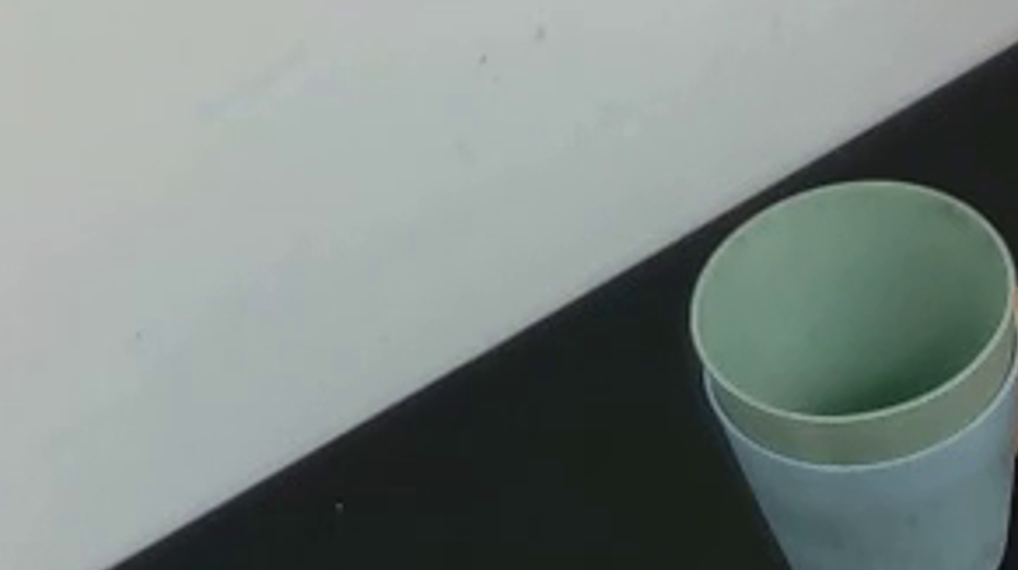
Suppose the image is cut down the middle and the two halves trade places. Would the green cup then sit in the right-hand half?
A. no
B. yes
Answer:
A
Where should a robot be, left or right of the green cup, to push it away from the side edge of the picture it's nearest?
A. left
B. right
Answer:
B
